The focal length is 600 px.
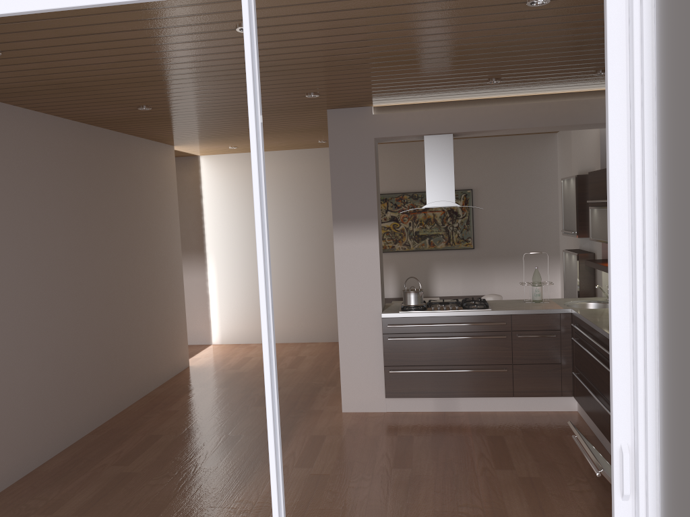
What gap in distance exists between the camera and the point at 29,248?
450 centimetres

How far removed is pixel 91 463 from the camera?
14.8 feet

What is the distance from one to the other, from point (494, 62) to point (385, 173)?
431 centimetres

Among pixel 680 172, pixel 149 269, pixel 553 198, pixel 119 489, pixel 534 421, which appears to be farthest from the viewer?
pixel 553 198

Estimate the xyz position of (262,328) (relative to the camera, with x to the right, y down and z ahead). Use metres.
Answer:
(-0.26, 0.22, 1.88)

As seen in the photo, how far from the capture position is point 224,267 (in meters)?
8.50

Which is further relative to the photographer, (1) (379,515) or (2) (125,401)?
(2) (125,401)

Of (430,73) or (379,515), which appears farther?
(430,73)

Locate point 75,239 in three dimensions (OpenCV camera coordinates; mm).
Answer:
(-2298, -164, 5102)

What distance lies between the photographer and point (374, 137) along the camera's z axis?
5.17m

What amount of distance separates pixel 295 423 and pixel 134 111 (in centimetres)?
294

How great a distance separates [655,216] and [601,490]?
2664 mm

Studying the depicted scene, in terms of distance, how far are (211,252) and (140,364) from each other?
104 inches

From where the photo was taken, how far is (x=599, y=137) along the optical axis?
17.8ft

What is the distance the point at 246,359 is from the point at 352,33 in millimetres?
5343

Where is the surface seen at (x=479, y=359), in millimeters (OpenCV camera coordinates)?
(1153, 870, 5124)

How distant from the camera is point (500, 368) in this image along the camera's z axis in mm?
5105

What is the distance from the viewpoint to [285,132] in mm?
6532

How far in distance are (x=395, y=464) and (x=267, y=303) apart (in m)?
2.76

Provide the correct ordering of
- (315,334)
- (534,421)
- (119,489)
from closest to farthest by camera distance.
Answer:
(119,489) < (534,421) < (315,334)

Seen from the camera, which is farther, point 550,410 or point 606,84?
point 550,410

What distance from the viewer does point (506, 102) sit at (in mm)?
5024

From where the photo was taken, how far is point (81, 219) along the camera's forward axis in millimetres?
5203
